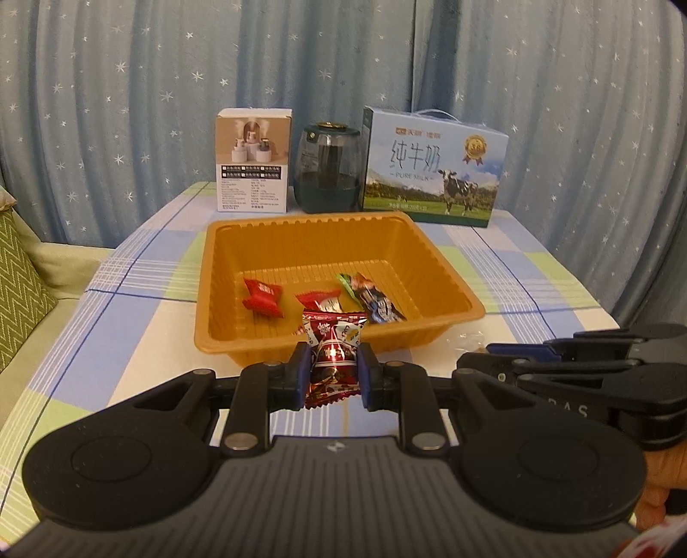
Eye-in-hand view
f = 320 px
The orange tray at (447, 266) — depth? 0.356 m.
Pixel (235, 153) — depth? 0.525 m.
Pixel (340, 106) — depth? 0.725 m.
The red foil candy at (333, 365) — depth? 0.146 m.
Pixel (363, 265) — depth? 0.452 m.
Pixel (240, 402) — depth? 0.075 m.
